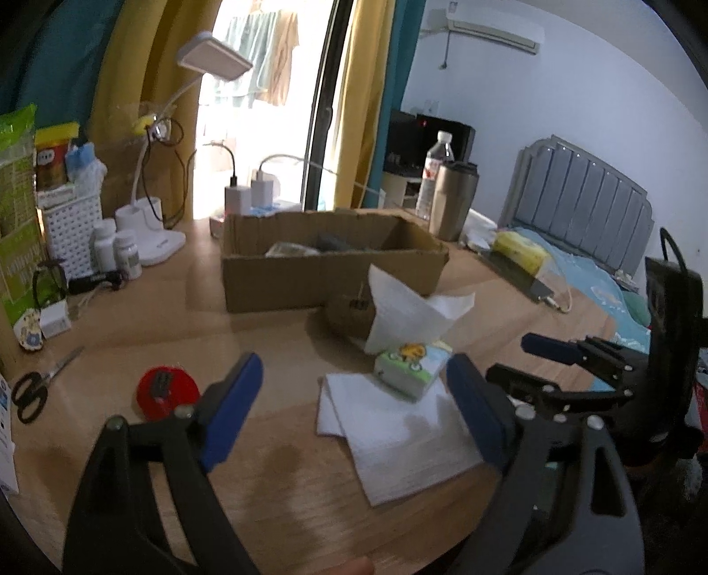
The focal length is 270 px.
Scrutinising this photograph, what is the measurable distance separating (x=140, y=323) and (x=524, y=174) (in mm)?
2411

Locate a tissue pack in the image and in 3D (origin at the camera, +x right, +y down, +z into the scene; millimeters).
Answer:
[412,367], at (47, 64, 201)

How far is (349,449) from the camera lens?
0.544 feet

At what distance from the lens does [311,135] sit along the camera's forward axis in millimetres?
1198

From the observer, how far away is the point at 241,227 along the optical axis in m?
0.329

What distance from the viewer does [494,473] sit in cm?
15.1

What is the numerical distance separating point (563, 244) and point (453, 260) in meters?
2.074

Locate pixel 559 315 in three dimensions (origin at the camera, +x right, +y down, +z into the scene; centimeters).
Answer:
(35.4, 5.0, 36.0)

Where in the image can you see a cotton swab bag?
(288,250)

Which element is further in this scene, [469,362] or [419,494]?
[419,494]

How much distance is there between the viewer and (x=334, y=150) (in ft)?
3.556

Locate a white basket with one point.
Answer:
[73, 226]

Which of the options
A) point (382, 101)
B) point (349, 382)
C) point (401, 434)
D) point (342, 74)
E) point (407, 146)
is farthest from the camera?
point (407, 146)

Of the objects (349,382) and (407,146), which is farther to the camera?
(407,146)

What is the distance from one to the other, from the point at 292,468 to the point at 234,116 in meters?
1.878

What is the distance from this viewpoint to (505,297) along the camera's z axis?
38.2cm

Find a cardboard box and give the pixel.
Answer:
(328, 261)

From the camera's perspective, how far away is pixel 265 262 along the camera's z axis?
0.779 ft

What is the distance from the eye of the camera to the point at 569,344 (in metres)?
0.166

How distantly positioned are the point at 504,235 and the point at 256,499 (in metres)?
0.593

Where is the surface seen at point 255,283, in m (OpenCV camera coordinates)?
(-0.093, -0.002, 0.249)
